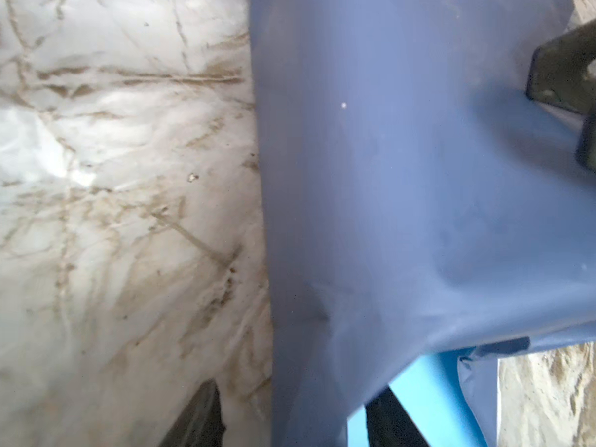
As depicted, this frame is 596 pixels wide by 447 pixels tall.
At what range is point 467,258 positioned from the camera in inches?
2.64

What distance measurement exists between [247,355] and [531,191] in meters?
0.100

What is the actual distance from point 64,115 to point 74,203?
0.032 meters

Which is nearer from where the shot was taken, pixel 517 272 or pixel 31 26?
pixel 517 272

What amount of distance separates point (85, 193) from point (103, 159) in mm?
14

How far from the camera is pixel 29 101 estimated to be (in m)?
0.114

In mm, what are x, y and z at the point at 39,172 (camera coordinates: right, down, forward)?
(-86, -16, 109)

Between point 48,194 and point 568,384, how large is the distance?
26.6 centimetres

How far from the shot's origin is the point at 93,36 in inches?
5.11

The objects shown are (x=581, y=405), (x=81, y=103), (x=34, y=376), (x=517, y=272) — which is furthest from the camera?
(x=581, y=405)

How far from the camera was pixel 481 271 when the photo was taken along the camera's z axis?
2.63 inches

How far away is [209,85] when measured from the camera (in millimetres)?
146

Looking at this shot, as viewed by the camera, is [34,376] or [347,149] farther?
[34,376]

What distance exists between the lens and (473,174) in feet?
0.253

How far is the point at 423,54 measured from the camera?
0.086m

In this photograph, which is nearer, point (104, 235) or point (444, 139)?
point (444, 139)

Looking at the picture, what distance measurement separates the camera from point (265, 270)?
0.132 metres

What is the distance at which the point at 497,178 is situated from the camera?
79mm

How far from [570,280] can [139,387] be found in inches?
4.69

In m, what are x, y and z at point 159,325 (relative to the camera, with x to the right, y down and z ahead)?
(-0.046, 0.032, 0.112)

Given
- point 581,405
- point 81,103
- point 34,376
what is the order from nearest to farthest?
point 34,376 < point 81,103 < point 581,405

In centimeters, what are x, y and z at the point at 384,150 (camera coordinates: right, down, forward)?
(1.9, -1.5, 7.1)
